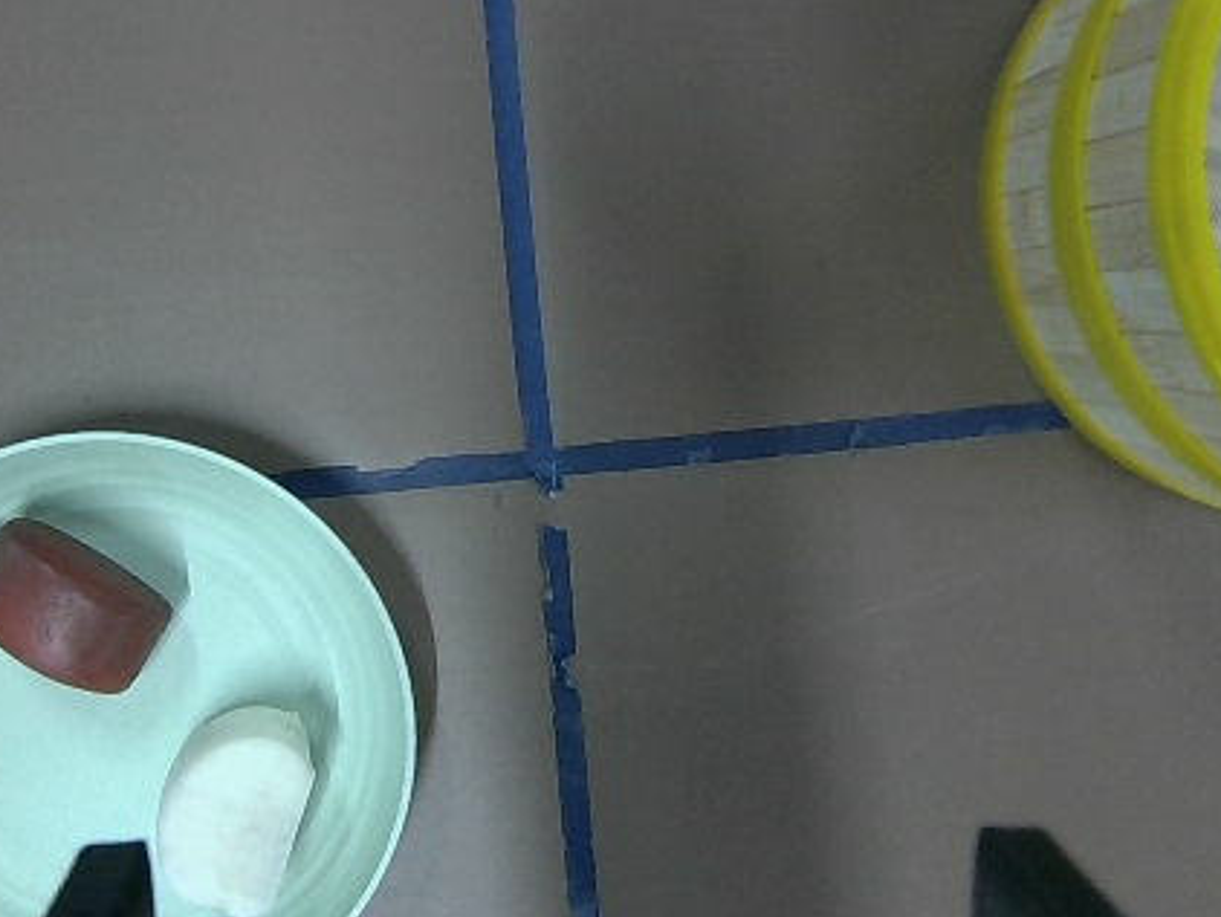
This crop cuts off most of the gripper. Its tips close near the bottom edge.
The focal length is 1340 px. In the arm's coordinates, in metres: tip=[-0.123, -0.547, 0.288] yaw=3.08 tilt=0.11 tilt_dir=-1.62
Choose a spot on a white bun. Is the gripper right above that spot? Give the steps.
White bun: pixel (235, 805)
Spot straight below the gripper: (497, 561)
Error right in the picture: about -0.085 m
Error up in the picture: about -0.070 m
Picture right, in the arm's axes = (cos(yaw), sin(yaw)) = (cos(3.08), sin(3.08)) = (-0.998, 0.062)
Picture up, in the arm's axes = (-sin(yaw), cos(yaw)) = (-0.062, -0.998)
Move = error right * picture right + error up * picture up = -0.085 * (-0.998, 0.062) + (-0.070) * (-0.062, -0.998) = (0.089, 0.065) m
Target = tip + move = (-0.123, -0.547) + (0.089, 0.065) = (-0.034, -0.482) m
Length of the move = sqrt(0.089^2 + 0.065^2) = 0.110 m
Lined up (within 0.02 m)? 0.110 >= 0.02, so no
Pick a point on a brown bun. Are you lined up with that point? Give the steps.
Brown bun: pixel (62, 606)
Spot straight below the gripper: (497, 561)
Error right in the picture: about -0.136 m
Error up in the picture: about -0.006 m
Picture right, in the arm's axes = (cos(yaw), sin(yaw)) = (cos(3.08), sin(3.08)) = (-0.998, 0.062)
Picture up, in the arm's axes = (-sin(yaw), cos(yaw)) = (-0.062, -0.998)
Move = error right * picture right + error up * picture up = -0.136 * (-0.998, 0.062) + (-0.006) * (-0.062, -0.998) = (0.136, -0.002) m
Target = tip + move = (-0.123, -0.547) + (0.136, -0.002) = (0.013, -0.549) m
Length of the move = sqrt(0.136^2 + (-0.002)^2) = 0.136 m
Lined up (within 0.02 m)? 0.136 >= 0.02, so no
